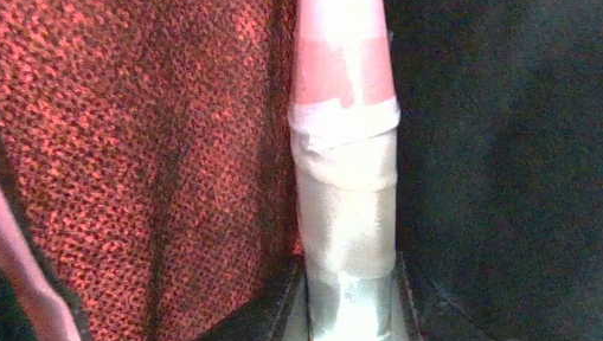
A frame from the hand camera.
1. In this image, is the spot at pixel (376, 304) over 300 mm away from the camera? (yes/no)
No
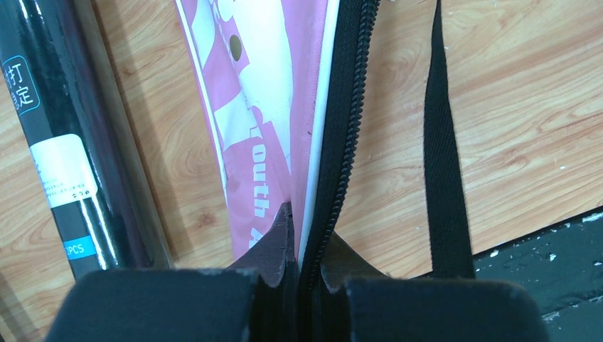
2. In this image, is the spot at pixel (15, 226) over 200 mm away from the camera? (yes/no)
Yes
